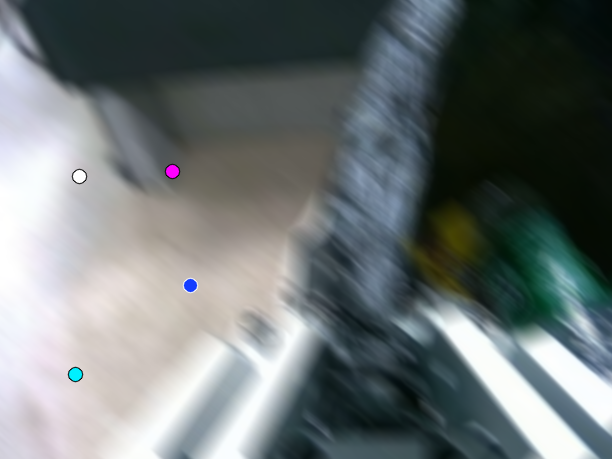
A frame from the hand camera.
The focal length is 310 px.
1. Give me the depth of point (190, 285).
551mm
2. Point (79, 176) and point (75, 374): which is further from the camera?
Point (79, 176)
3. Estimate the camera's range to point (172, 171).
715mm
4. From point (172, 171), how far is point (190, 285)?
262mm
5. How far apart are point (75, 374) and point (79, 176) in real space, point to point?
406mm
